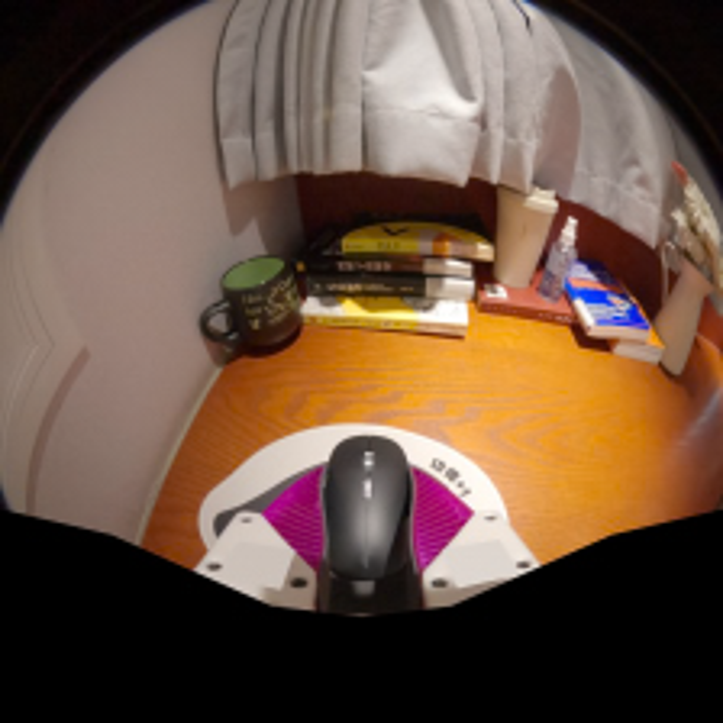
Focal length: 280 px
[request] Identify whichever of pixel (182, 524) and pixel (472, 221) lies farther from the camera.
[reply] pixel (472, 221)
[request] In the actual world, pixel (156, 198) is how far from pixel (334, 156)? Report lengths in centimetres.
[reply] about 17.5 centimetres
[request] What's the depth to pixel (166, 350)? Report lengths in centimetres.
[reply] about 23.6 centimetres
